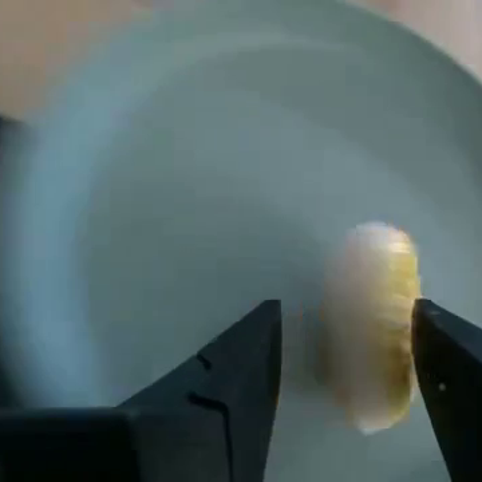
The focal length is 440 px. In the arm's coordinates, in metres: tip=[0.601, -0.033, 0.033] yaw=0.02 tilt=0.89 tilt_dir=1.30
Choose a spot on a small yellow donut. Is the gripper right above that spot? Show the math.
Small yellow donut: at (372, 328)
Where the gripper would land: (348, 316)
Offset right in the image ≈ 0.004 m
Offset up in the image ≈ -0.003 m
Image right, in the arm's axes = (cos(yaw), sin(yaw)) = (cos(0.02), sin(0.02)) = (1.000, 0.020)
Image up, in the arm's axes = (-sin(yaw), cos(yaw)) = (-0.020, 1.000)
Move = offset right × image right + offset up × image up = 0.004 × (1.000, 0.020) + (-0.003) × (-0.020, 1.000) = (0.004, -0.003) m
New position = tip + move = (0.601, -0.033) + (0.004, -0.003) = (0.605, -0.036) m
Distance to move = √(0.004² + (-0.003)²) = 0.005 m
Lined up (within 0.02 m)? 0.005 < 0.02, so yes
